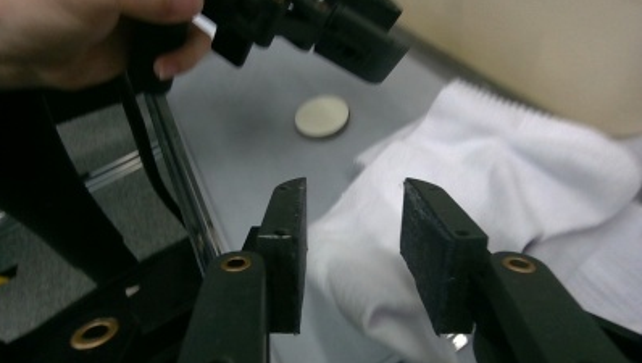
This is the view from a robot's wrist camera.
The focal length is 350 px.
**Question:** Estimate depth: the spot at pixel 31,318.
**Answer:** Around 0.98 m.

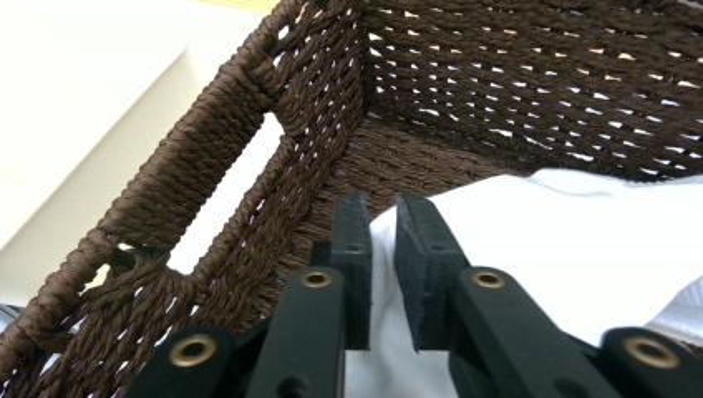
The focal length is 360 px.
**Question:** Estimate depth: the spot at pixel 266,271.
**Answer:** Around 0.20 m.

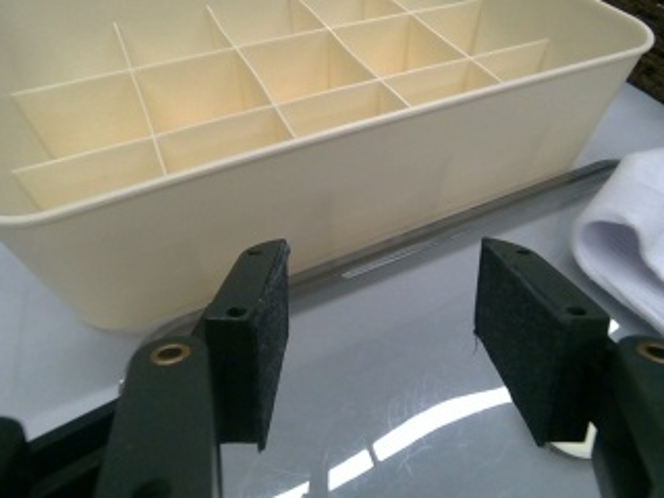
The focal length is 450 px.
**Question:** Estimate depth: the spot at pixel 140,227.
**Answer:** Around 0.15 m.

